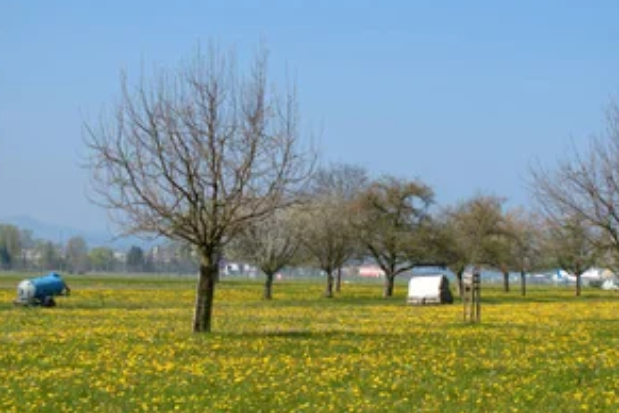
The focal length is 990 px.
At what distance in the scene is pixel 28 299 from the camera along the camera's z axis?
55.3m

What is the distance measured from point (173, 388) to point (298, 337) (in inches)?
507

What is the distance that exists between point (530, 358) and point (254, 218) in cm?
1220

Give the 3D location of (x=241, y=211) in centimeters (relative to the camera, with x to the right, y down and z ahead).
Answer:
(-235, 20, 3439)

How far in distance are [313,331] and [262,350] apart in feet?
28.8

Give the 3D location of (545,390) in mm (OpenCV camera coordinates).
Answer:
(4116, 3212, 17187)

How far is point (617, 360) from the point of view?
22.4 metres

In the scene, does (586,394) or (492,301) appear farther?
(492,301)

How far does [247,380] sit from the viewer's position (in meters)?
18.8

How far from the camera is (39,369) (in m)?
20.8

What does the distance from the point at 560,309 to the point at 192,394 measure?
4314cm

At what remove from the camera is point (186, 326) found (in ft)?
119

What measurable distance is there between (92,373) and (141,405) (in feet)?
15.4

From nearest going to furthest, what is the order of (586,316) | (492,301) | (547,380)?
(547,380)
(586,316)
(492,301)

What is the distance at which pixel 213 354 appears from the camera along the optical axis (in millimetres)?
24052

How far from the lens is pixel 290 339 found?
1142 inches

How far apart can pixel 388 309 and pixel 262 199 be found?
2844 cm

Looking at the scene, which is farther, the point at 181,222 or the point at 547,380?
the point at 181,222

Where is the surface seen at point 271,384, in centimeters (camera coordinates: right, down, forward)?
(-70, 327, 1819)

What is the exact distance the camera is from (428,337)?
100ft

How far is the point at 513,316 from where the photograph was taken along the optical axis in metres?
48.4

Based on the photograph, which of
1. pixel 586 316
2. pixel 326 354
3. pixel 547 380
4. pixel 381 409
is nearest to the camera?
pixel 381 409

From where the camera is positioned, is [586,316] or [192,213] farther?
[586,316]
